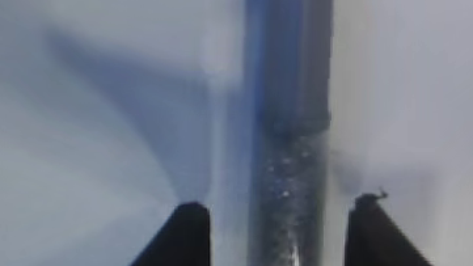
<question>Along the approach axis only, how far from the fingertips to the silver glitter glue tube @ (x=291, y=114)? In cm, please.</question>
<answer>0.6 cm</answer>
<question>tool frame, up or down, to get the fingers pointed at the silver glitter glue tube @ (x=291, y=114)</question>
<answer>up</answer>
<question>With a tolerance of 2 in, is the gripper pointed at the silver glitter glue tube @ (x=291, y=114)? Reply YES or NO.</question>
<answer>YES</answer>
